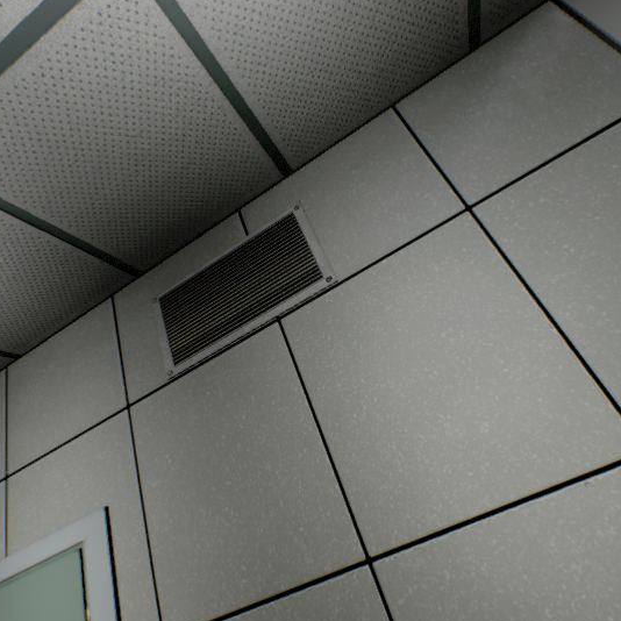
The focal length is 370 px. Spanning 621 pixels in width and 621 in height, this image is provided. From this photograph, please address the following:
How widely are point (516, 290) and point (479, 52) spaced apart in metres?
1.16

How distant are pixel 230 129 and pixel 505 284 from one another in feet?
4.18

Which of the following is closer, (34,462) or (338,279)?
(338,279)

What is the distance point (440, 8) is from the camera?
1519 mm

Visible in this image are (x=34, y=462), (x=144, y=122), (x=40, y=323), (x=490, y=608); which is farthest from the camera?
(x=40, y=323)

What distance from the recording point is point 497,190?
147 centimetres

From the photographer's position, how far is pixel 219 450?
1.60 m

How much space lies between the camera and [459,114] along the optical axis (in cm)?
165

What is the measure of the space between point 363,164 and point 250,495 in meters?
1.55

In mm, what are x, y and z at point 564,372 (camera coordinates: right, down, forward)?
(825, 204, 1166)

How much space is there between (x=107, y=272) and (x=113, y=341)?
1.23 feet

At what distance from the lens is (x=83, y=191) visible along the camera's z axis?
164cm

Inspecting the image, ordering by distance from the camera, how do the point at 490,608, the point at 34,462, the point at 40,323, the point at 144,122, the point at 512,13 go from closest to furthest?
1. the point at 490,608
2. the point at 144,122
3. the point at 512,13
4. the point at 34,462
5. the point at 40,323

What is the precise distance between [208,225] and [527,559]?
194 cm

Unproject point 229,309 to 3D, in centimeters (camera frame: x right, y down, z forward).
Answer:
(-39, 0, 181)

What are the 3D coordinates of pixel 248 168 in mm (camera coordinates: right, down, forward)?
(-291, -668, 1816)

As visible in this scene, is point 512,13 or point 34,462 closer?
point 512,13

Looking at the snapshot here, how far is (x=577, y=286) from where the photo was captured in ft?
4.05

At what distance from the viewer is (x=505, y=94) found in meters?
1.59

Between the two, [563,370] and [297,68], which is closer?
[563,370]

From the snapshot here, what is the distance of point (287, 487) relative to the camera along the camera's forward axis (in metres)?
1.42

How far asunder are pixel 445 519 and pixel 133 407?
1525 mm

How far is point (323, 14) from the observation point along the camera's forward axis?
1399 mm
